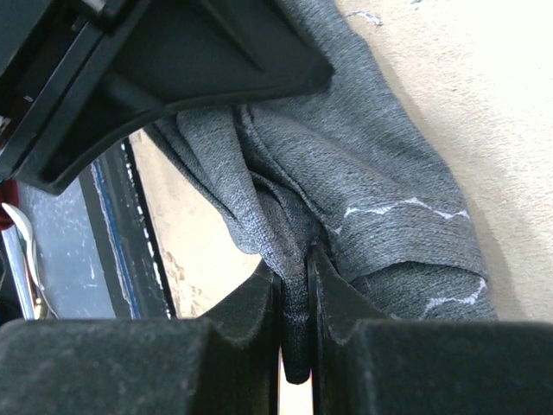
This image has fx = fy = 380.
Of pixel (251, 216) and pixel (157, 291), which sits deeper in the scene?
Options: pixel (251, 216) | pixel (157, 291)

pixel (157, 291)

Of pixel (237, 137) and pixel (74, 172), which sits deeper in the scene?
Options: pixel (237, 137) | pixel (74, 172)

pixel (237, 137)

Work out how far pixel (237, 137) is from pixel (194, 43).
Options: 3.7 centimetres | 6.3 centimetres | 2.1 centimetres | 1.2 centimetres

3.7 centimetres

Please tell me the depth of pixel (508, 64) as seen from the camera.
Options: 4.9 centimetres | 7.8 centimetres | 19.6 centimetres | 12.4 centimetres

12.4 centimetres

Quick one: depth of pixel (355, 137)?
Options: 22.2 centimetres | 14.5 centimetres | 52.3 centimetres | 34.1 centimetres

14.5 centimetres

